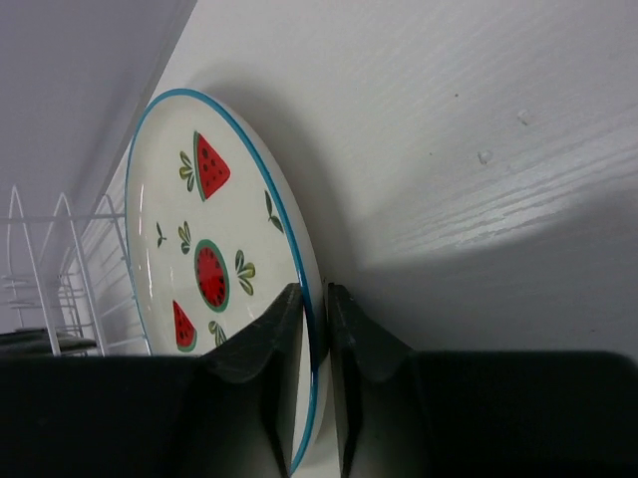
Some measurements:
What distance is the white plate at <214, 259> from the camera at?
20.1 centimetres
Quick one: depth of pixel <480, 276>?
10.4 centimetres
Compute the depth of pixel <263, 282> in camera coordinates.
17.1 centimetres
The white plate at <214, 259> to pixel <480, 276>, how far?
13.6 centimetres
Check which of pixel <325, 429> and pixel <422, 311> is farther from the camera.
pixel <325, 429>
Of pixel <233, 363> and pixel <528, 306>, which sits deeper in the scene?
pixel <528, 306>
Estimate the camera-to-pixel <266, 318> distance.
10.4 centimetres
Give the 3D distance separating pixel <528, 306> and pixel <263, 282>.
10.6 centimetres
